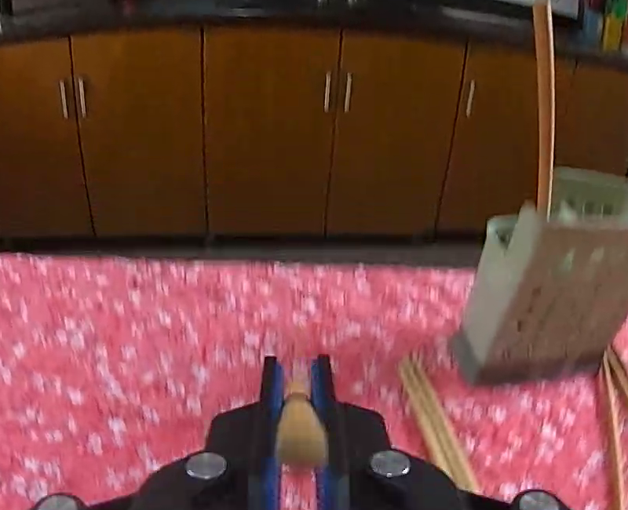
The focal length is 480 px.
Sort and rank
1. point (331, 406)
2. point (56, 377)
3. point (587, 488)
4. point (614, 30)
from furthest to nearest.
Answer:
point (614, 30), point (56, 377), point (587, 488), point (331, 406)

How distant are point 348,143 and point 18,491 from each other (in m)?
1.313

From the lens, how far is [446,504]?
0.223 feet

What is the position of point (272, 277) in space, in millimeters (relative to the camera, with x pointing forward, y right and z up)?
(413, -36, -19)

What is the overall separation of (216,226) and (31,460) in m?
1.309

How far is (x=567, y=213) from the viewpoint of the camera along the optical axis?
0.310m

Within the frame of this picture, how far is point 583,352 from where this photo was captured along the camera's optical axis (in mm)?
323

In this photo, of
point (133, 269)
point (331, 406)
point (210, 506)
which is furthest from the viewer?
point (133, 269)

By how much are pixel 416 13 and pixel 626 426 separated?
1.365m

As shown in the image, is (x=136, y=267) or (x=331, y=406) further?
(x=136, y=267)

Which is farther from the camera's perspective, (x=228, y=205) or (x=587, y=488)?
(x=228, y=205)

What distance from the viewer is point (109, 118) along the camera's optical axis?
1.266 meters

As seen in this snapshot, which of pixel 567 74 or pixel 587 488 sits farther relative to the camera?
pixel 567 74

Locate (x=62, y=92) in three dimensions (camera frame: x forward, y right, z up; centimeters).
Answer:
(119.6, -72.0, 46.8)

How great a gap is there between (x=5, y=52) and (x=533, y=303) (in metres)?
1.445

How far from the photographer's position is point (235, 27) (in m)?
1.177

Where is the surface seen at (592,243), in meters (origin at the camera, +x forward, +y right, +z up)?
(0.256, 0.167, 0.007)

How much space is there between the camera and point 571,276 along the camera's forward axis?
10.68 inches

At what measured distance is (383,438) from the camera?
91 mm

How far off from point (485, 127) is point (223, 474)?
1530 mm

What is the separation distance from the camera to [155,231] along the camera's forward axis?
4.916 ft

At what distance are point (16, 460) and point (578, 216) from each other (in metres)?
0.410

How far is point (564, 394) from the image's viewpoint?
32.0 centimetres
